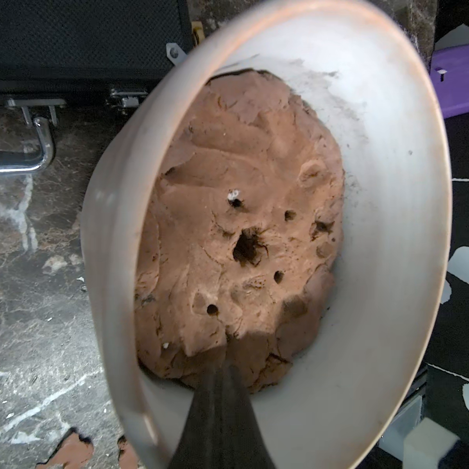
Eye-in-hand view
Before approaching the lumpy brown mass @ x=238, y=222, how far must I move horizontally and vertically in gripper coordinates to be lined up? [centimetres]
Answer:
0.8 cm to the right; 3.5 cm up
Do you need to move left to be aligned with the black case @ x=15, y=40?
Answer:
Yes
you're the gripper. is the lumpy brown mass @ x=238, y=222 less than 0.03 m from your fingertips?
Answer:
No
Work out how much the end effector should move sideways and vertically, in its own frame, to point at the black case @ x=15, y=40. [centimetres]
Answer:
10.6 cm to the left; 10.8 cm up
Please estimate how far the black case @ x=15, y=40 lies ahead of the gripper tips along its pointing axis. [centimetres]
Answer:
Around 9.9 cm
